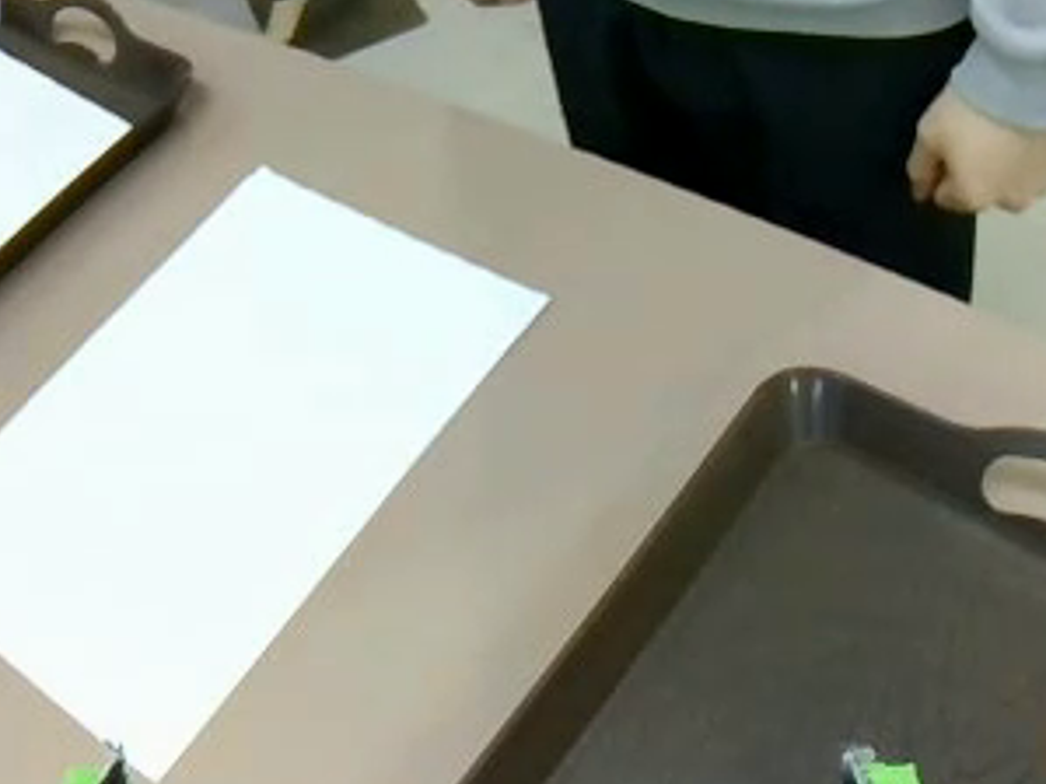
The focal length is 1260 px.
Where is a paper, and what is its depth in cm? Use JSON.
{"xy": [138, 533], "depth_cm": 58.9}
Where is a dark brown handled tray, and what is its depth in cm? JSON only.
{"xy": [138, 85], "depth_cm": 78.9}
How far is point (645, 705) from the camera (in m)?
0.487
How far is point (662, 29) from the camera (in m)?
0.784
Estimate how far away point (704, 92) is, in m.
0.805
